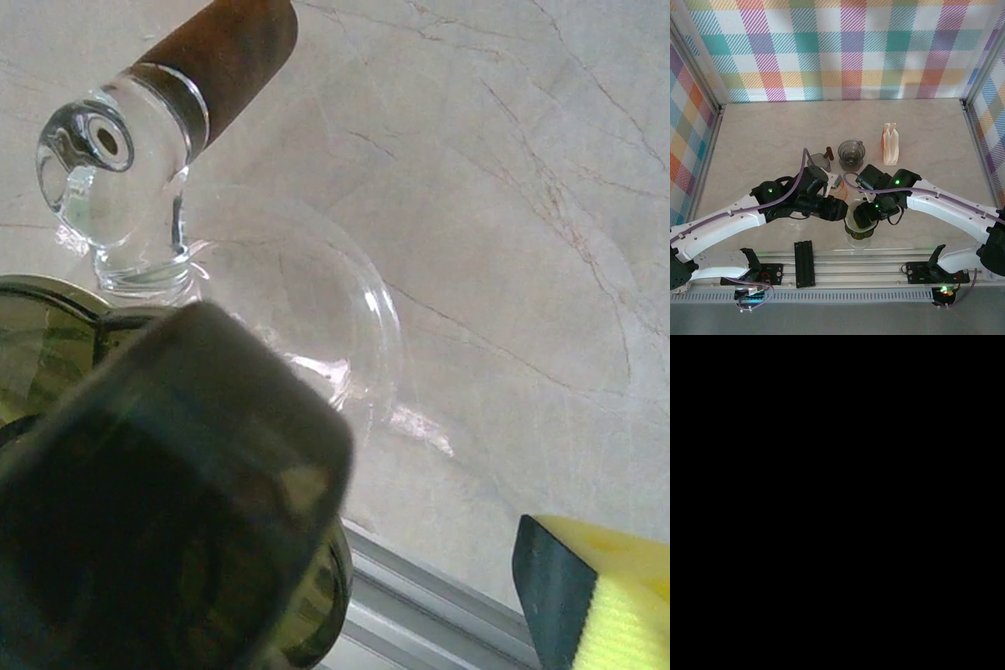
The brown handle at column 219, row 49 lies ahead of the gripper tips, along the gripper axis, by 2.3 inches.
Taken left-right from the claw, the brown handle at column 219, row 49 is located 0.7 inches left.
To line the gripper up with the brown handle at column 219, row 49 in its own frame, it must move 3.0 inches up.
